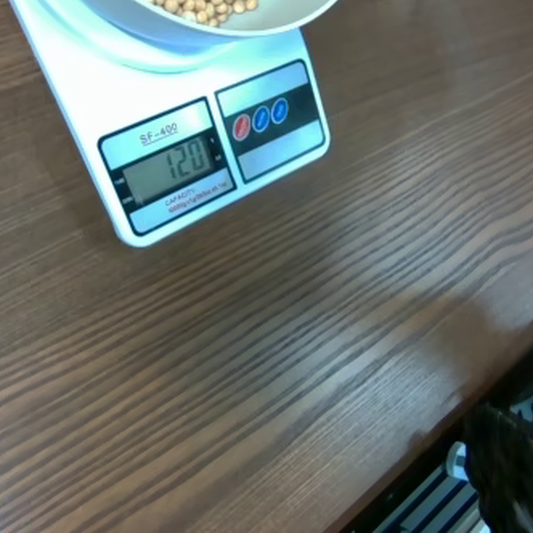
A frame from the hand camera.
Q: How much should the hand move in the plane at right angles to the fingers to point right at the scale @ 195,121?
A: left 2 centimetres; up 1 centimetre
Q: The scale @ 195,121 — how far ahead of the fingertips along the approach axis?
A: 21 centimetres
